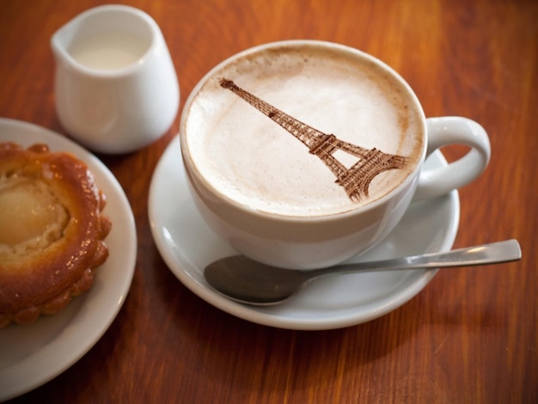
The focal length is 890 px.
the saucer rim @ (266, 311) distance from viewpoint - 15.4 inches
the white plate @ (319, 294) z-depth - 15.9 inches
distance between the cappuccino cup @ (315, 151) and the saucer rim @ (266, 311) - 2.9 inches
